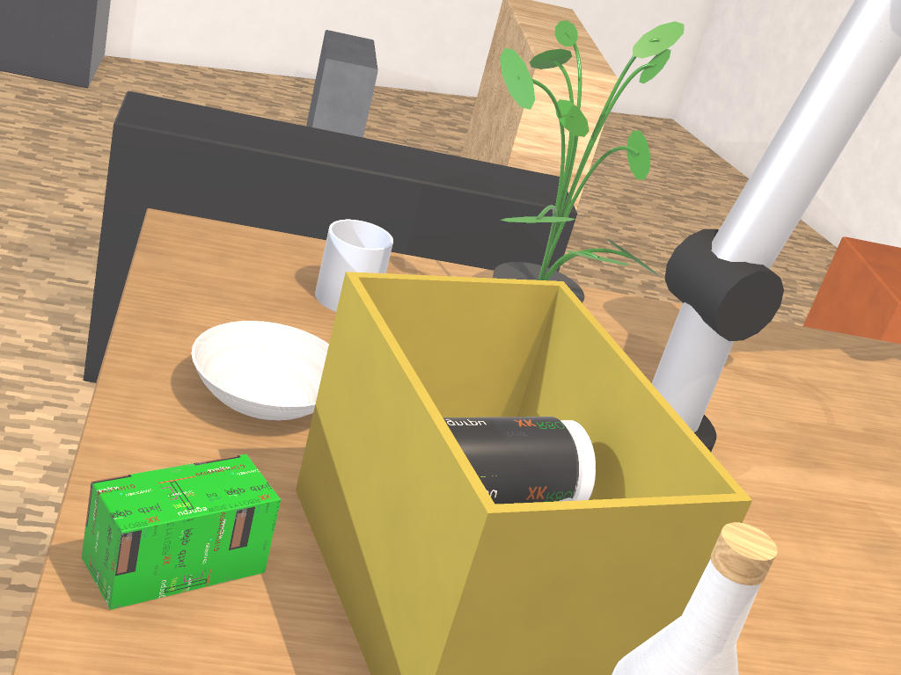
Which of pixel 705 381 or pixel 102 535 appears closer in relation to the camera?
pixel 102 535

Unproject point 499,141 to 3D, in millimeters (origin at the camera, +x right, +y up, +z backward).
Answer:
(105, 419, -2617)

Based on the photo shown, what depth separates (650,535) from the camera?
0.81 meters

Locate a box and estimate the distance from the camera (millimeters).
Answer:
(178, 529), 892 millimeters

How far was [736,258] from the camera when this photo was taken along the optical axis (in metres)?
1.16

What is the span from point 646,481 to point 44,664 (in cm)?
45.0

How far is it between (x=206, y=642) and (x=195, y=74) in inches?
138.82

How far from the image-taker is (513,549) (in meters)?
0.77

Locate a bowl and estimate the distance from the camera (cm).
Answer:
[261, 367], 122.0 cm

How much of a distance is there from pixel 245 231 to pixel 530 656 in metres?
0.81

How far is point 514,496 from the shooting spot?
905 mm

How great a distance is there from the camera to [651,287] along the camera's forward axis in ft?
11.63

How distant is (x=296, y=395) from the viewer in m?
1.20

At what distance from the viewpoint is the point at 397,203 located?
91.33 inches

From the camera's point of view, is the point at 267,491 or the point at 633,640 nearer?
the point at 633,640

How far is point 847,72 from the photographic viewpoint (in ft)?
3.59

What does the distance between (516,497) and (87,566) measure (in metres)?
0.33

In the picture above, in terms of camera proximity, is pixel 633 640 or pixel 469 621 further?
pixel 633 640

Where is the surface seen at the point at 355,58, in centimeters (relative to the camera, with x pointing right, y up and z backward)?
(-28.5, 83.5, -365.4)
